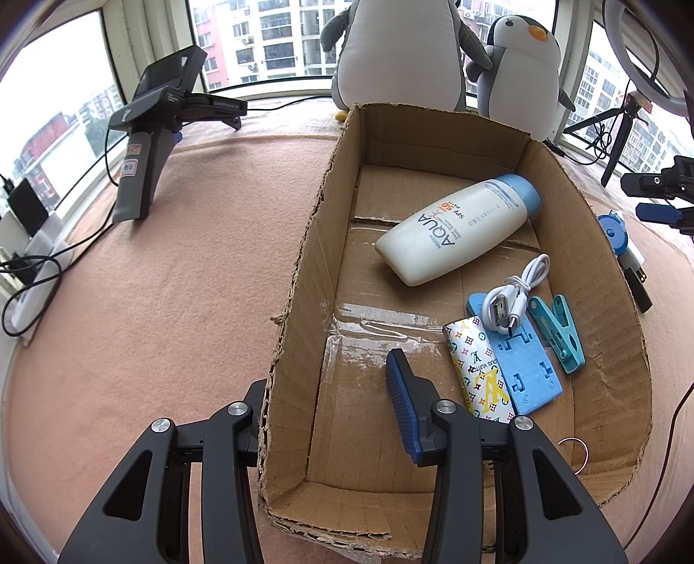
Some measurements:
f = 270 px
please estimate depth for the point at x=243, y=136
Close to 271 millimeters.

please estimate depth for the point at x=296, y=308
Close to 87 millimeters.

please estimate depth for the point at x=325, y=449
Close to 107 millimeters.

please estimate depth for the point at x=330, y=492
Close to 89 millimeters.

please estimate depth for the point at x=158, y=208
Close to 213 millimeters.

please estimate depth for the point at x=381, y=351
Close to 133 millimeters.

